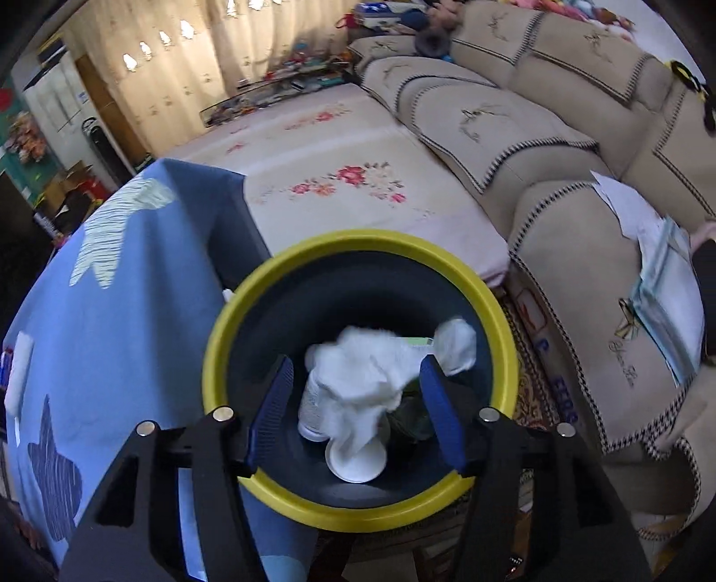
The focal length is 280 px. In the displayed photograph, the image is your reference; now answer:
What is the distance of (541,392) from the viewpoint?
70.8 centimetres

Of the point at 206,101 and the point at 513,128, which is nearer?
the point at 513,128

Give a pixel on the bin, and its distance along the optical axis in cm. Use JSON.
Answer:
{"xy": [215, 354], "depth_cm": 19.5}

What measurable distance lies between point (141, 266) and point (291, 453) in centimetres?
23.1

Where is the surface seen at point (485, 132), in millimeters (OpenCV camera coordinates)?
(398, -494, 675)

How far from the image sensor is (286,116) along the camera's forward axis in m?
1.55

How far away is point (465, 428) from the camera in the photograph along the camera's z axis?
2.95 inches

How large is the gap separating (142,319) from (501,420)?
0.787ft

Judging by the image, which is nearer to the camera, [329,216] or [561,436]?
[561,436]

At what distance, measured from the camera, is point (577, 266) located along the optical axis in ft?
1.52

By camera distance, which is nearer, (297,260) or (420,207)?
(297,260)

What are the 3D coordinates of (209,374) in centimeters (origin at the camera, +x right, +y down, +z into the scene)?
(-11.4, 6.3, 18.6)

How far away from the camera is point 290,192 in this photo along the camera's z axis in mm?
1057

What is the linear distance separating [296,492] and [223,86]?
2890 mm

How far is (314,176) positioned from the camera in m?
1.09

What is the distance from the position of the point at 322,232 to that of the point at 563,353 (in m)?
0.83

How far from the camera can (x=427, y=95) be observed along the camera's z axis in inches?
35.26

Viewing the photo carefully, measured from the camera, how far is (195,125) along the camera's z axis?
194.9 centimetres
